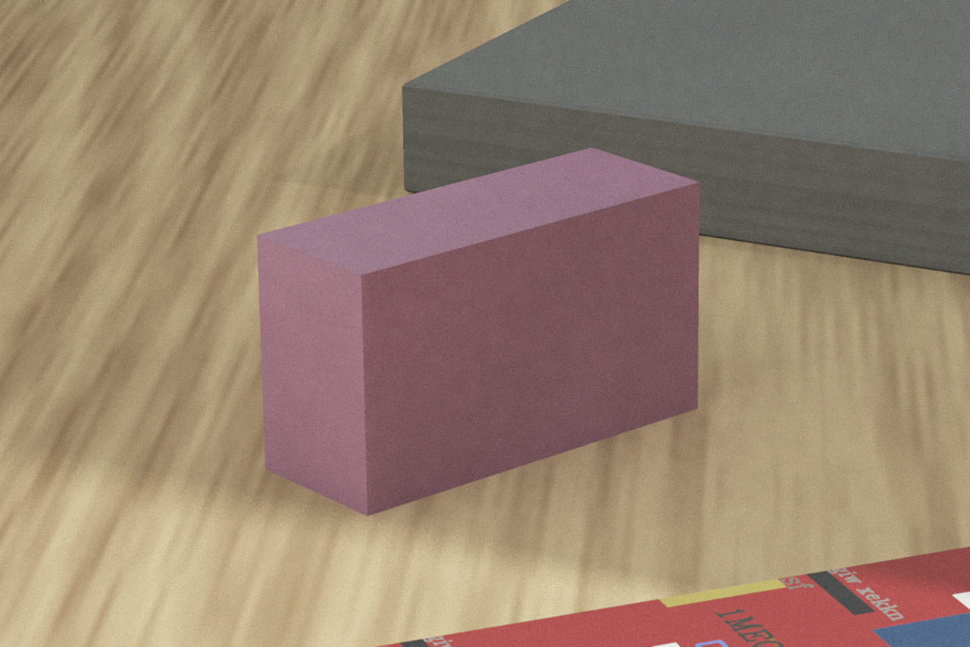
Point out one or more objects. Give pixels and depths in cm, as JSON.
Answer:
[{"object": "block", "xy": [477, 326], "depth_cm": 69.4}]

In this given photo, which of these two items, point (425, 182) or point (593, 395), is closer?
point (593, 395)

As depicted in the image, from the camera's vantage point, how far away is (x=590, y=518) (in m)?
0.69

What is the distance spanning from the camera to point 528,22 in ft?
3.02

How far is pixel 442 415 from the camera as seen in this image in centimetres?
69.4

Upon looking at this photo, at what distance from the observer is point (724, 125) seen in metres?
0.83

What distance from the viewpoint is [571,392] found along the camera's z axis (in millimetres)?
715

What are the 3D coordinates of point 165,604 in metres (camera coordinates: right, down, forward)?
(-0.057, 0.050, 0.650)

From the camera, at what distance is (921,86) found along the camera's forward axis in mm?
861

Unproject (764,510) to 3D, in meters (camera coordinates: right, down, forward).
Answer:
(0.053, 0.035, 0.688)

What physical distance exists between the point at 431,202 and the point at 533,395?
43 millimetres

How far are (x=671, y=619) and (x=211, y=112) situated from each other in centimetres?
36.3

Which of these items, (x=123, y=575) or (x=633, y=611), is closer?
(x=633, y=611)

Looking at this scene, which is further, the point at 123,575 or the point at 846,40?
the point at 846,40

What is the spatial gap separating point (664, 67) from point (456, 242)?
0.20 m

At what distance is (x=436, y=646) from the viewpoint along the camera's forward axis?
0.61 m

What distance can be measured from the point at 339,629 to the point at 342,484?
0.06 m

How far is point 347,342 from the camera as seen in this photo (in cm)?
68.0
